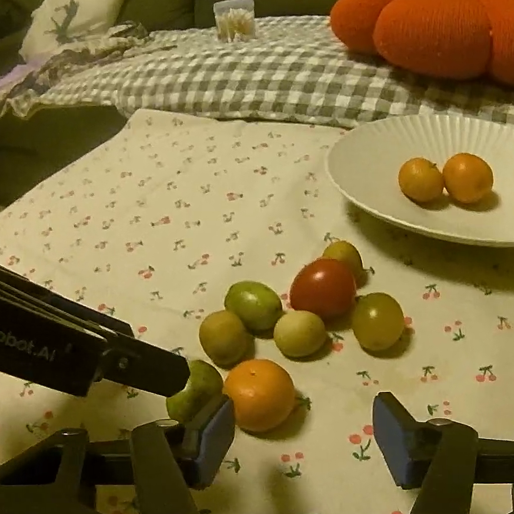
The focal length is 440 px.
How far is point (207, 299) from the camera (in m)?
0.276
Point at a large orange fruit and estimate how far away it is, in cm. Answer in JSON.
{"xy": [261, 389], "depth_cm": 19.6}
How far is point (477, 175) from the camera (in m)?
0.313
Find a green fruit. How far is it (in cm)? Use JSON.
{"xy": [258, 306], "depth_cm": 24.4}
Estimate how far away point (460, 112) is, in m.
0.412
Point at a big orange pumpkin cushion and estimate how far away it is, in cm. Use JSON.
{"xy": [434, 30], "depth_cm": 37.3}
